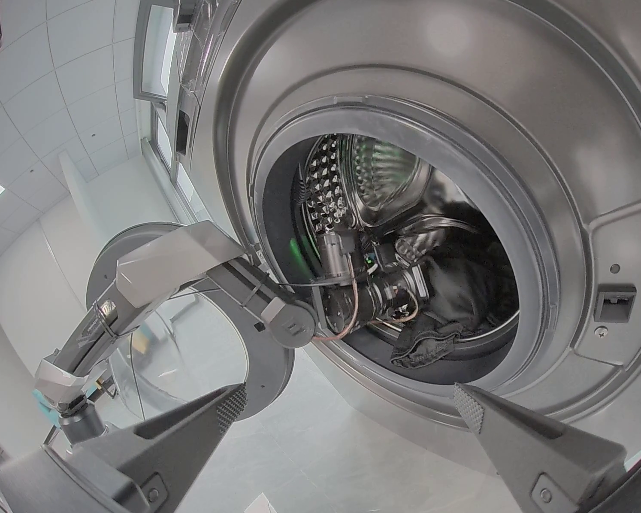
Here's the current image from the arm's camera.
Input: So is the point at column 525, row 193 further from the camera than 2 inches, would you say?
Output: yes
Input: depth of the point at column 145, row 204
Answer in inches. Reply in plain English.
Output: The camera is 113.8 inches from the point at column 145, row 204.
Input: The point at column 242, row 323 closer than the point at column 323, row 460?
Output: yes
